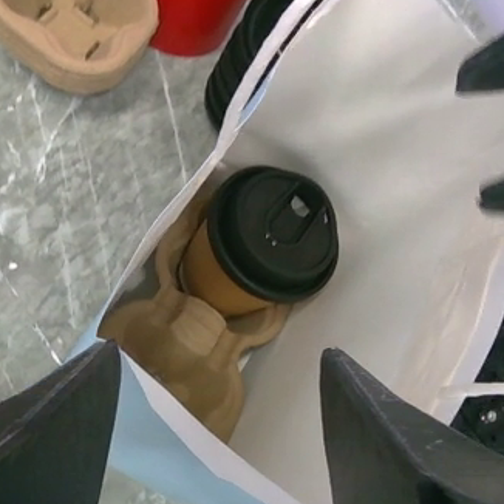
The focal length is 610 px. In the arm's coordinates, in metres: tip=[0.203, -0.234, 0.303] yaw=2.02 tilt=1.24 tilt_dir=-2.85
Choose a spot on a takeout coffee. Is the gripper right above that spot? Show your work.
Takeout coffee: at (263, 251)
Spot straight below the gripper: (60, 437)
Offset right in the image ≈ 0.084 m
Offset up in the image ≈ 0.098 m
Image right, in the arm's axes = (cos(yaw), sin(yaw)) = (cos(2.02), sin(2.02)) = (-0.434, 0.901)
Image up, in the arm's axes = (-sin(yaw), cos(yaw)) = (-0.901, -0.434)
Move = offset right × image right + offset up × image up = 0.084 × (-0.434, 0.901) + 0.098 × (-0.901, -0.434) = (-0.125, 0.033) m
Goal = tip + move = (0.203, -0.234) + (-0.125, 0.033) = (0.078, -0.201) m
Distance to move = √((-0.125)² + 0.033²) = 0.129 m
Lined up (within 0.02 m)? 0.129 ≥ 0.02, so no
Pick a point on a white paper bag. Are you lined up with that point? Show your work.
White paper bag: at (359, 112)
Spot straight below the gripper: (60, 437)
Offset right in the image ≈ 0.112 m
Offset up in the image ≈ 0.160 m
Image right, in the arm's axes = (cos(yaw), sin(yaw)) = (cos(2.02), sin(2.02)) = (-0.434, 0.901)
Image up, in the arm's axes = (-sin(yaw), cos(yaw)) = (-0.901, -0.434)
Move = offset right × image right + offset up × image up = 0.112 × (-0.434, 0.901) + 0.160 × (-0.901, -0.434) = (-0.193, 0.031) m
Goal = tip + move = (0.203, -0.234) + (-0.193, 0.031) = (0.010, -0.203) m
Distance to move = √((-0.193)² + 0.031²) = 0.195 m
Lined up (within 0.02 m)? 0.195 ≥ 0.02, so no
